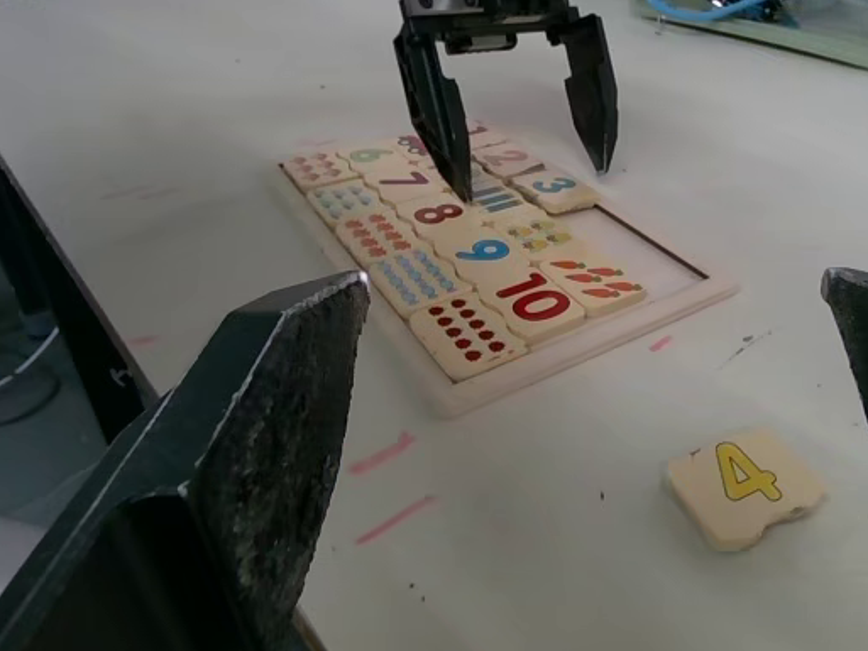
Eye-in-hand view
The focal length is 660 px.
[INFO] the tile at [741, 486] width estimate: 25 mm
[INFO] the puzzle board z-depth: 248 mm
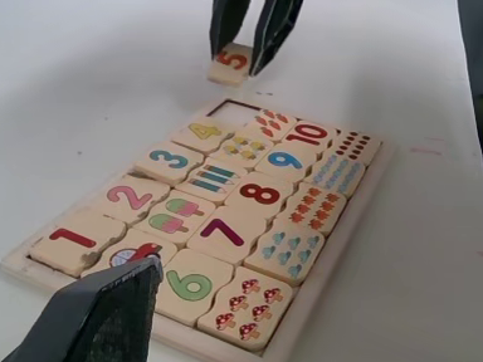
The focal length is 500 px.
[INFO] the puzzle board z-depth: 244 mm
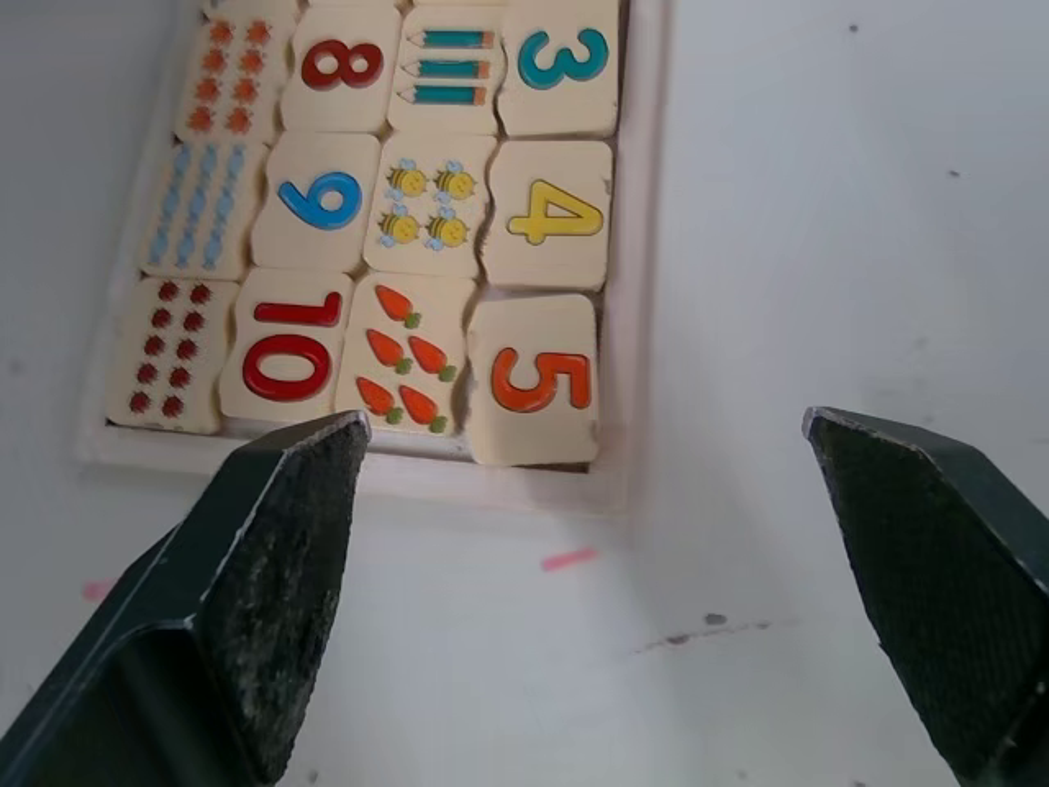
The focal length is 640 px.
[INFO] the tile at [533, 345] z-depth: 140 mm
